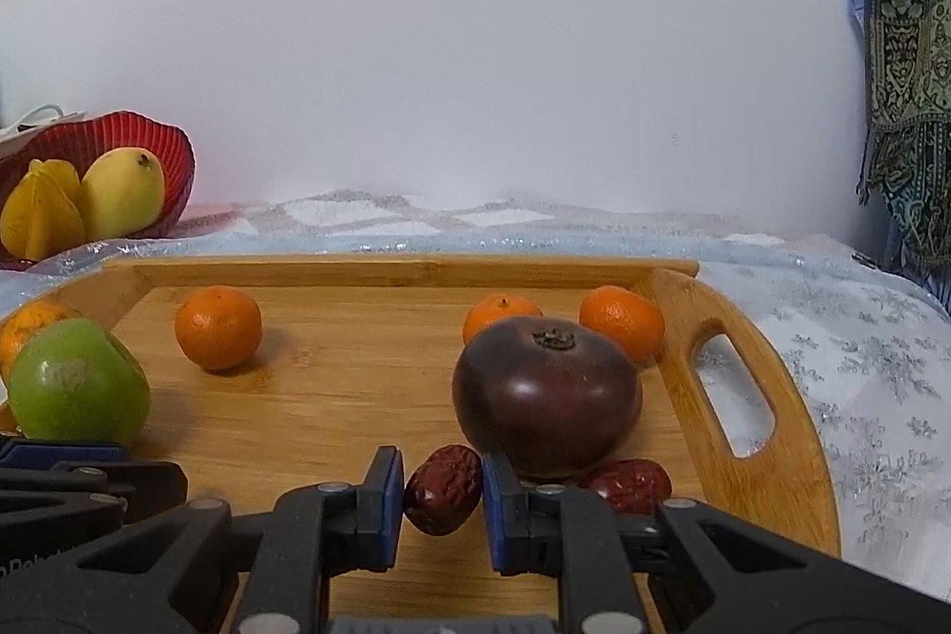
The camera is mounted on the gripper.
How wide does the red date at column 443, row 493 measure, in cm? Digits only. 1.7
